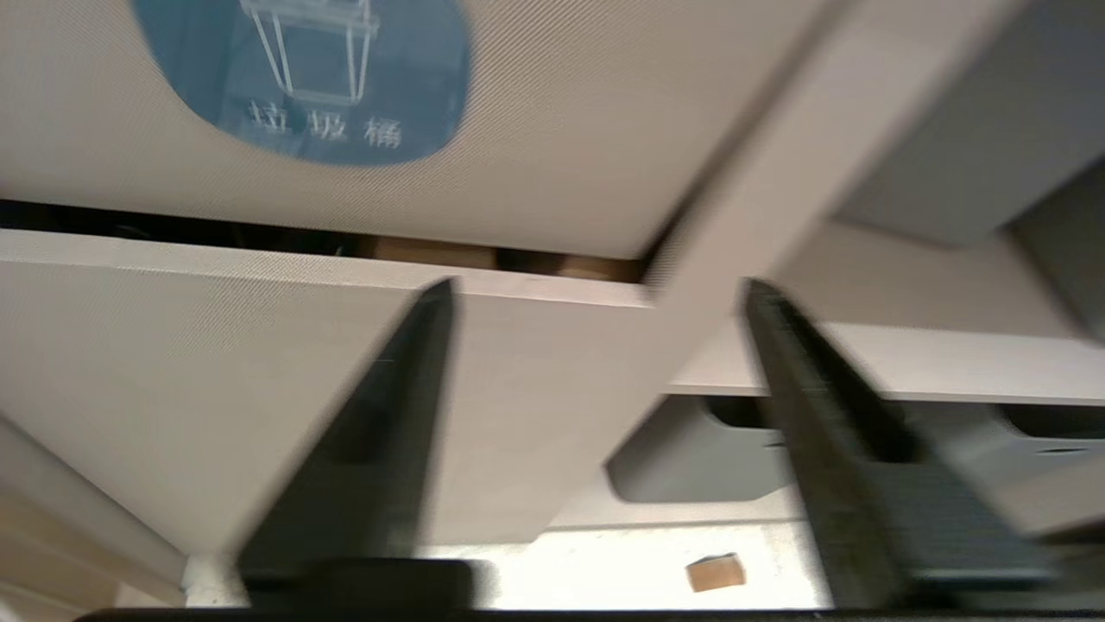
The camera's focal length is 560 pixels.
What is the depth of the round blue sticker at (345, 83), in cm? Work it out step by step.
Actual span ≈ 9.7 cm
Endpoints: (168, 83), (469, 83)
Apparent span = 469 - 168 = 301 px
Distance from the camera = focal length × actual span / apparent span = 560 × 9.7 / 301 = 18.0 cm
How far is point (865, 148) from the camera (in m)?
0.231
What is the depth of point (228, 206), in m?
0.228
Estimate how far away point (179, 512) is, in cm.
45.6
